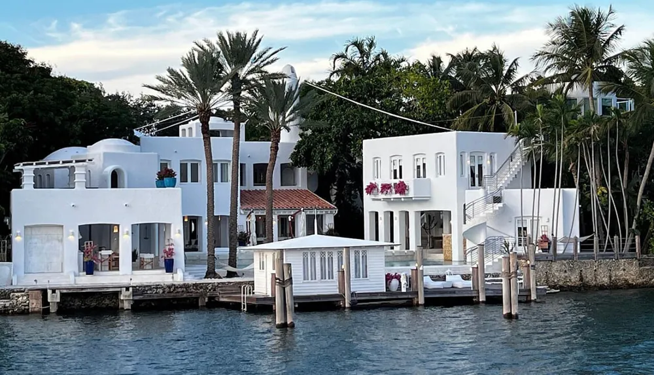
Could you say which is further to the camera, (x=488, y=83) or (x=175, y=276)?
(x=488, y=83)

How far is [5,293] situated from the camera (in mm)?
40438

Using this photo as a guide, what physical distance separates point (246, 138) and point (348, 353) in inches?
1832

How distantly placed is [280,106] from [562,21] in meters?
16.3

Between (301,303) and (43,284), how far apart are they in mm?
10377

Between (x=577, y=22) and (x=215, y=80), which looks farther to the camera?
(x=577, y=22)

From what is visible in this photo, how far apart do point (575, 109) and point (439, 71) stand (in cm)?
1817

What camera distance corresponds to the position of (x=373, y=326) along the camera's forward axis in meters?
36.6

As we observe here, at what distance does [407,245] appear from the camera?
2245 inches

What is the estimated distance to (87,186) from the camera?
167 ft

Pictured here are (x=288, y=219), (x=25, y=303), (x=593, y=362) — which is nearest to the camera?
(x=593, y=362)

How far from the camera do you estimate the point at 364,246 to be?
1592 inches

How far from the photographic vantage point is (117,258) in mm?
45094

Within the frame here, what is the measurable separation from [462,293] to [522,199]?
1229 cm

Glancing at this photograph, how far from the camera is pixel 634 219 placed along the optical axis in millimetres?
52875

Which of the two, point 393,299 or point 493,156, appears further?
point 493,156

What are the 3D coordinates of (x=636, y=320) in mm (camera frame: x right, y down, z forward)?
(10886, 4667, 38156)

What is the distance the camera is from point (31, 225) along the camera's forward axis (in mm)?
43688

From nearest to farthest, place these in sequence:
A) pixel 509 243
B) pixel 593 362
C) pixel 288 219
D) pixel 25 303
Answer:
1. pixel 593 362
2. pixel 25 303
3. pixel 509 243
4. pixel 288 219

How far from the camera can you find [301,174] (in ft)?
207

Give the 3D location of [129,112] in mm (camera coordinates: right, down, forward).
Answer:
(-11661, -4448, 64188)

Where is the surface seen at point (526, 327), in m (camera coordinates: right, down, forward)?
(6.62, 4.65, 36.06)

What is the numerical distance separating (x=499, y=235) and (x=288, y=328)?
1902 cm
